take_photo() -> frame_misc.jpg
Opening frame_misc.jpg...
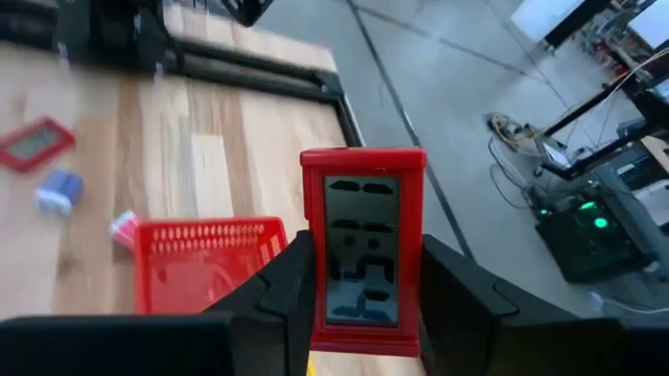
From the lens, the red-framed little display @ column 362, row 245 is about 0.10 meters away.
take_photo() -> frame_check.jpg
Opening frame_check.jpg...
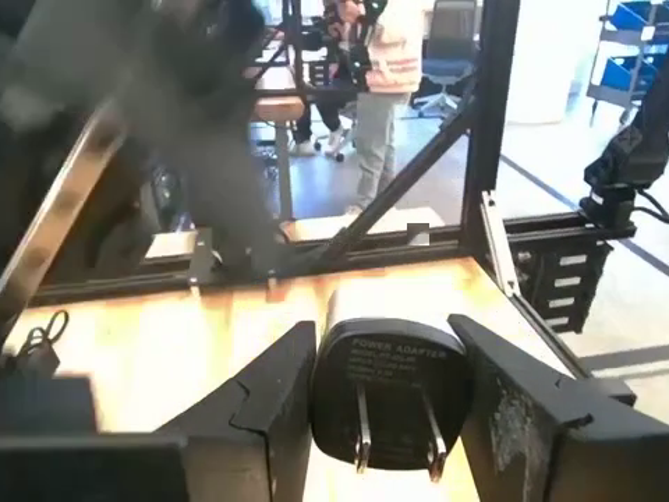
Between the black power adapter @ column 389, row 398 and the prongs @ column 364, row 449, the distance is 0.01 meters.
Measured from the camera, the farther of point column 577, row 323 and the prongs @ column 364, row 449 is point column 577, row 323.
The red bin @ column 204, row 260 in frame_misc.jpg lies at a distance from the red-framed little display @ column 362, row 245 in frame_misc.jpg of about 0.33 meters.
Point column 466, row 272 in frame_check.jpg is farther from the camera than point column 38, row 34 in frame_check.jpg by 0.56 meters.
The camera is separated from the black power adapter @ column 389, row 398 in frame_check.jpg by 0.08 meters.
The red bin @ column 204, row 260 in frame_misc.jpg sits 0.38 meters from the camera.
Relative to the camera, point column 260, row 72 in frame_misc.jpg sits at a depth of 0.61 meters.
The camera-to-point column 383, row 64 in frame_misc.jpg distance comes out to 2.83 meters.
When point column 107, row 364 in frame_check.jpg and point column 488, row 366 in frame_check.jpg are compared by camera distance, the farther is point column 107, row 364 in frame_check.jpg.
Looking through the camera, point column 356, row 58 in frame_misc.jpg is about 2.65 meters away.
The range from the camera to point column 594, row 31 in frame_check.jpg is 3.93 meters.
